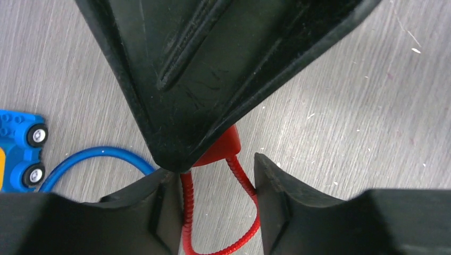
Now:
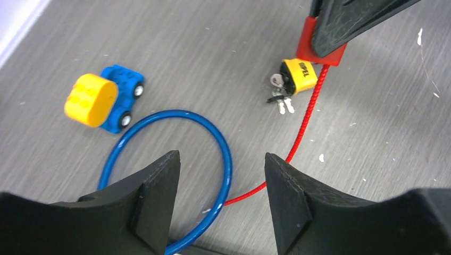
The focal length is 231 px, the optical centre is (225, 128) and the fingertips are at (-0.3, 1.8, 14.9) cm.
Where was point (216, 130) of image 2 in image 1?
[143, 164]
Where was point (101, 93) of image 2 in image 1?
out of view
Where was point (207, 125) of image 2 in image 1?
[131, 160]
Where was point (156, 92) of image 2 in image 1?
[64, 130]
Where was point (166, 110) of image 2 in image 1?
[80, 151]
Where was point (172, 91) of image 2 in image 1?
[81, 125]
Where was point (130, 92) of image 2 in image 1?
[23, 142]
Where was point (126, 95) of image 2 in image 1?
[22, 147]
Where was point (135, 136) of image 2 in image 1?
[56, 187]
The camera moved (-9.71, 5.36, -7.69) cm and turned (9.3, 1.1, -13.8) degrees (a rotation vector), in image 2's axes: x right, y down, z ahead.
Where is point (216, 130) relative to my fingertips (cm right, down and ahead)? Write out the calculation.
Same point in image 1: (143, 164)
Lens distortion: small
With the camera's turn undone = (143, 164) rotated by (-9.3, -1.1, 13.8) degrees = (124, 181)
Parallax in x = 124 - 216 = -92 px
Pixels from centre = 124 - 225 = -101 px
Depth = (focal length · move right - pixels from centre · move ahead) / parallax = (231 · (-9.71) - (-101) · (-7.69)) / (-92) = (-2243.01 - 776.69) / (-92) = -3019.7 / (-92) = 32.8 cm
Right of the camera = (x - centre x) · depth / focal length = (216 - 225) · 32.8 / 231 = -1.3 cm
Down from the camera = (y - centre y) · depth / focal length = (130 - 128) · 32.8 / 231 = 0.3 cm
From the fingertips = (right, down, depth) - fingertips = (-1.3, 0.3, 32.8) - (-0.3, 1.8, 14.9) = (-1.0, -1.5, 17.9) cm
Between the fingers? no
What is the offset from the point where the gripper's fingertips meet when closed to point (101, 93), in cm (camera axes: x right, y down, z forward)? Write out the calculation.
Same point in image 1: out of view, so can't triangulate
Depth ≈ 28.3 cm
Right of the camera = (x - centre x) · depth / focal length = (101 - 225) · 28.3 / 231 = -15.2 cm
Down from the camera = (y - centre y) · depth / focal length = (93 - 128) · 28.3 / 231 = -4.3 cm
From the fingertips = (right, down, depth) - fingertips = (-15.2, -4.3, 28.3) - (-0.3, 1.8, 14.9) = (-14.9, -6.1, 13.4) cm
Between the fingers? no
